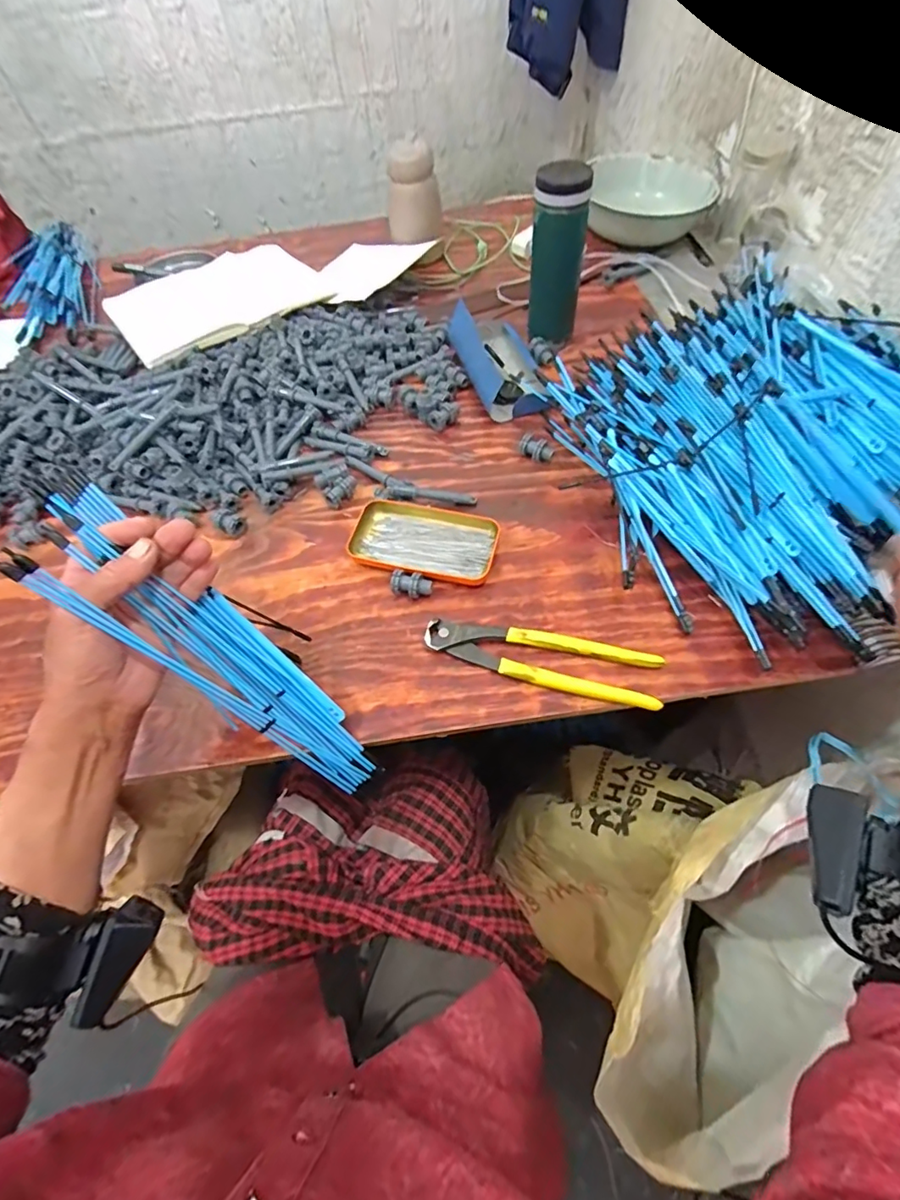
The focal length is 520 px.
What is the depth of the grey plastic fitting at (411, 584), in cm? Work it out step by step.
Edge pixels: (390, 581), (432, 589)
Real span ≈ 4.2 cm
Apparent span = √((432 - 390)² + (589 - 581)²) = 43 px
Distance = focal length × real span / apparent span = 520 × 4.2 / 43 = 50.8 cm
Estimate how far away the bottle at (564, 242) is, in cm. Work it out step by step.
Edge pixels: (567, 159), (549, 345)
Real span ≈ 22.0 cm
Apparent span = √((567 - 549)² + (345 - 159)²) = 187 px
Distance = focal length × real span / apparent span = 520 × 22.0 / 187 = 61.2 cm
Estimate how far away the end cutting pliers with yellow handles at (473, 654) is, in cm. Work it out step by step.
Edge pixels: (427, 647), (658, 700)
Real span ≈ 20.5 cm
Apparent span = √((658 - 427)² + (700 - 647)²) = 237 px
Distance = focal length × real span / apparent span = 520 × 20.5 / 237 = 45.0 cm
